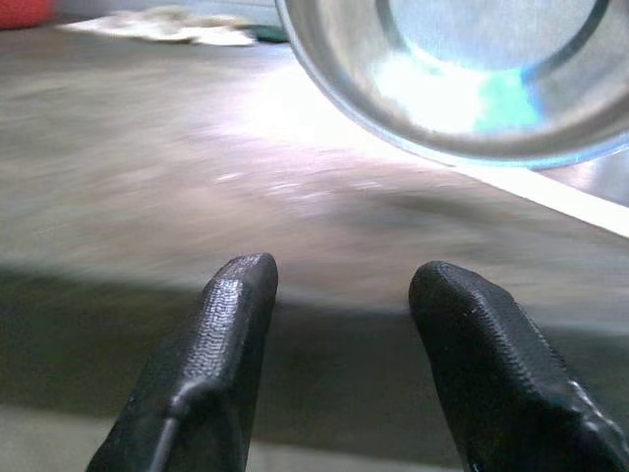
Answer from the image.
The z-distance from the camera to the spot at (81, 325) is 5 in.
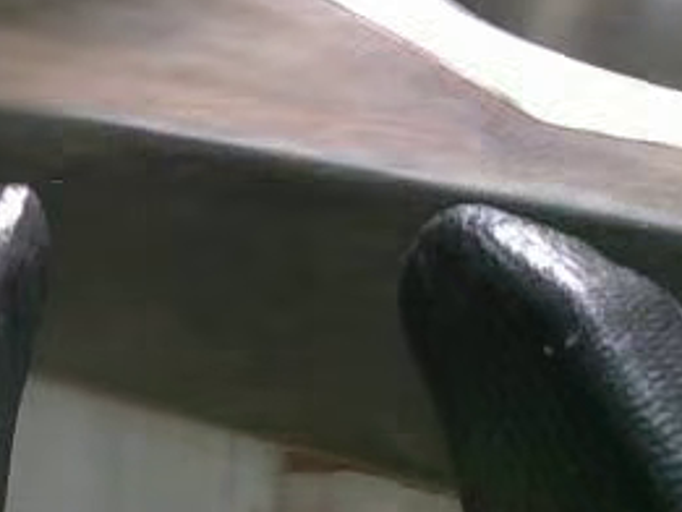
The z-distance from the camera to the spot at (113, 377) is 10 in.
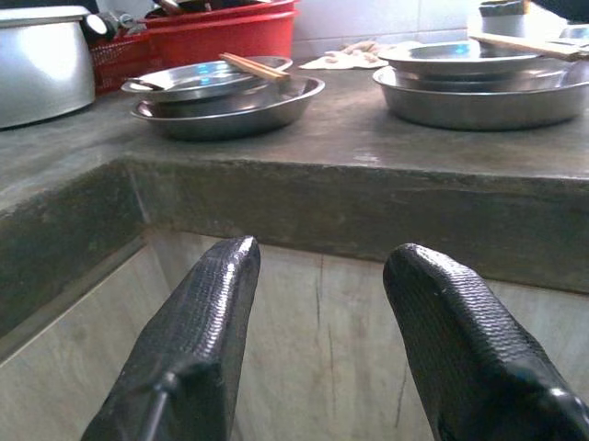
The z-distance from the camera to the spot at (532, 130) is 11 in.
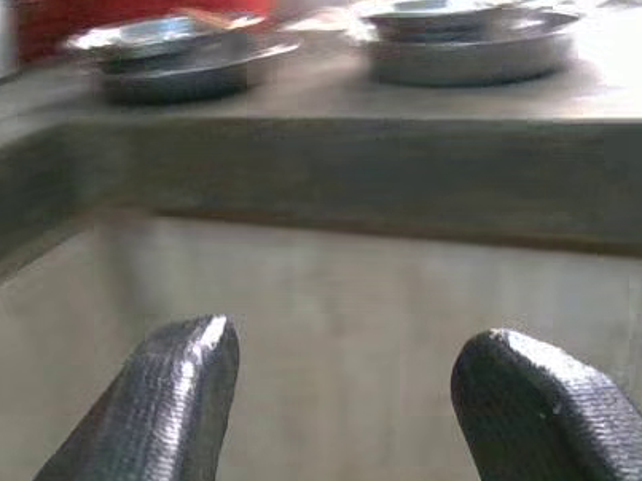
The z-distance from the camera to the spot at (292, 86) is 21 in.
